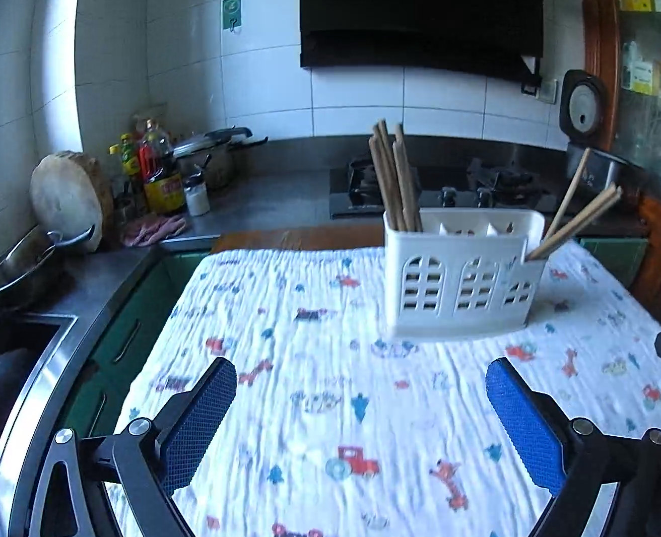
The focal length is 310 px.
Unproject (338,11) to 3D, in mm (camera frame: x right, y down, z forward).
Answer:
(-1, -818, 740)

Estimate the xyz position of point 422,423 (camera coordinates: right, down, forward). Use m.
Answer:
(0.084, 0.147, 0.259)

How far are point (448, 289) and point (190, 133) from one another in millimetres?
1131

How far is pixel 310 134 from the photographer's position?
106.3cm

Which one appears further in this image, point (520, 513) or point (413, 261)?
point (413, 261)

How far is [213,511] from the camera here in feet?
0.632

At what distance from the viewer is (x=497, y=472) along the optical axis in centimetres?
20.0

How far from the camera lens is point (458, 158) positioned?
1.064m

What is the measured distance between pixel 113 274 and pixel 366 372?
598 millimetres

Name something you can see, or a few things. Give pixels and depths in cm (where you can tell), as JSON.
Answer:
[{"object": "cartoon-print cloth", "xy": [338, 431], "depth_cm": 26.2}, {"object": "gas stove", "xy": [439, 190]}, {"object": "sink", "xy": [10, 351]}, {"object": "white utensil caddy", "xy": [459, 280], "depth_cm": 30.5}, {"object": "round chopping block", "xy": [68, 200]}]

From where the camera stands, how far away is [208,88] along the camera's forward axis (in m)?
0.950

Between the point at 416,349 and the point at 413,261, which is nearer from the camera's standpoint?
the point at 413,261

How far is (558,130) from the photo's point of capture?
0.979 meters

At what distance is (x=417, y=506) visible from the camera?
0.625ft

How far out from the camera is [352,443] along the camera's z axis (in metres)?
0.250

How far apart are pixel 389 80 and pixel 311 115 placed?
309 millimetres

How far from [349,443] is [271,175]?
99.4 centimetres

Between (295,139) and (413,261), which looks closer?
(413,261)
